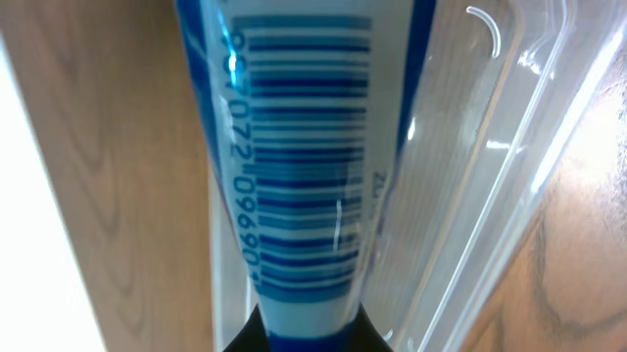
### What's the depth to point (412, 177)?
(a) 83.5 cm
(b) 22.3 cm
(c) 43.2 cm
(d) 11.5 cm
b

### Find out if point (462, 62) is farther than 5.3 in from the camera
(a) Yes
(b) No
a

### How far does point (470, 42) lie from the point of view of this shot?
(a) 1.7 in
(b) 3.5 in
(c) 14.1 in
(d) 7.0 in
d

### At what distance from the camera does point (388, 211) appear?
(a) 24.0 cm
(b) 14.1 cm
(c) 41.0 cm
a

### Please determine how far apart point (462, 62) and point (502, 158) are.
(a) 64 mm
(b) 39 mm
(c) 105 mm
a

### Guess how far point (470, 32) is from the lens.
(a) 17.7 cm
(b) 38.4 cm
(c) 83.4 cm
a

